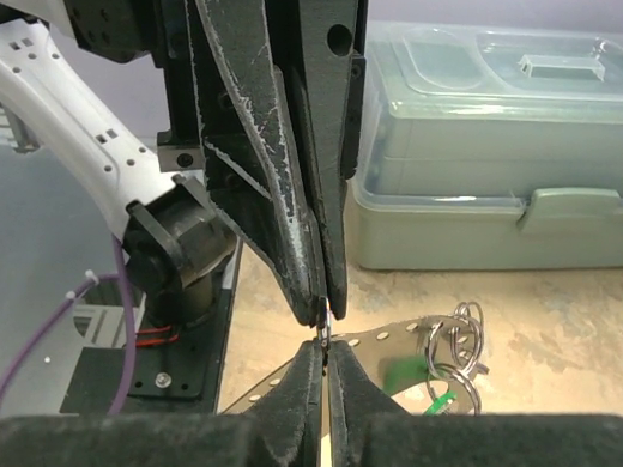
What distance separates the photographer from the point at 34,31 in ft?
1.437

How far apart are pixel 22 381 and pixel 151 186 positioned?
8.32 inches

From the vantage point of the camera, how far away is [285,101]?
0.488ft

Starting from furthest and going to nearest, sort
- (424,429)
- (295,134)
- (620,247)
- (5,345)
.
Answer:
(620,247) → (5,345) → (295,134) → (424,429)

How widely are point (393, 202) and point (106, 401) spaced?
1.024 ft

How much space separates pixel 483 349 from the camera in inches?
20.29

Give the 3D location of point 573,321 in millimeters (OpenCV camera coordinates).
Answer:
(284, 96, 549)

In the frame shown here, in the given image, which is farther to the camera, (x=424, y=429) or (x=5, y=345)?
(x=5, y=345)

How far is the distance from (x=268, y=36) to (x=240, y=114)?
0.086 feet

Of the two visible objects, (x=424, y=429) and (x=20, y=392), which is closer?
(x=424, y=429)

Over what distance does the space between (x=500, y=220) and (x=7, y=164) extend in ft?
1.965

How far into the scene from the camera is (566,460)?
3.2 centimetres

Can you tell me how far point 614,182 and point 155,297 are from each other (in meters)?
0.455

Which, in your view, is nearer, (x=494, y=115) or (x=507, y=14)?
(x=494, y=115)

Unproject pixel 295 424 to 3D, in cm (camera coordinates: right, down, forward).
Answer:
(-0.2, 2.9, 7.9)

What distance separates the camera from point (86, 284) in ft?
1.762

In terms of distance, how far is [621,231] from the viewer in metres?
0.545

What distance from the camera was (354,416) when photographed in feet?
0.269

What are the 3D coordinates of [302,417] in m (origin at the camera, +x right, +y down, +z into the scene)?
(-0.001, 0.029, 0.082)

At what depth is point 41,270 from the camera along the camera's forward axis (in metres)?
0.550

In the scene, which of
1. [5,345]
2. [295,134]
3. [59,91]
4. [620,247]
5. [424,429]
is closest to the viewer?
[424,429]

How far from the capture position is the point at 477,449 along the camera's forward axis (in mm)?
33

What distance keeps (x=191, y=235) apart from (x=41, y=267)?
0.768 feet
